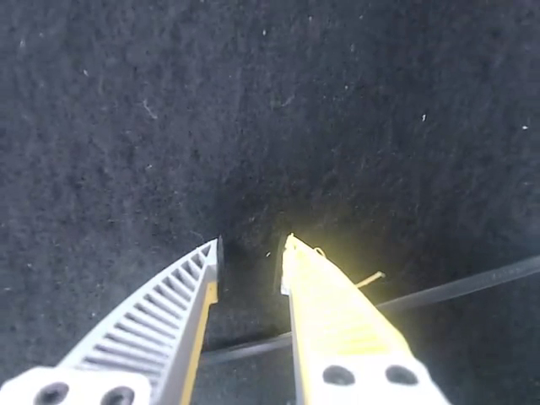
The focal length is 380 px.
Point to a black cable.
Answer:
(456, 286)

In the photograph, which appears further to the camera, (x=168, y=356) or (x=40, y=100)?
(x=40, y=100)

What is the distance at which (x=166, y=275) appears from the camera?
0.103 metres

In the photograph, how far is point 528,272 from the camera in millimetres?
130

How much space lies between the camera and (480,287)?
5.12 inches

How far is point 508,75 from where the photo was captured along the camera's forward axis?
0.117 metres

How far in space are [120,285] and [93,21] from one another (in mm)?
79

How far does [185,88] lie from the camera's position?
11.3 centimetres

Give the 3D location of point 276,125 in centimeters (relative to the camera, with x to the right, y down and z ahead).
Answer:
(0.5, -2.2, 11.6)

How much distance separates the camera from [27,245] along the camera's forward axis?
0.395 feet

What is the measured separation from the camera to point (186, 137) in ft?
0.380

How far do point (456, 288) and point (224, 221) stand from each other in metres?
0.081

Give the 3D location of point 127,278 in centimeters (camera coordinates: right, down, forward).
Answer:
(-4.2, 2.6, 12.4)

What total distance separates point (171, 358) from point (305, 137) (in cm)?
7.2

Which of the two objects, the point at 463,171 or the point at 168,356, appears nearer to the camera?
the point at 168,356

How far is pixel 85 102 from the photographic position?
11.3cm
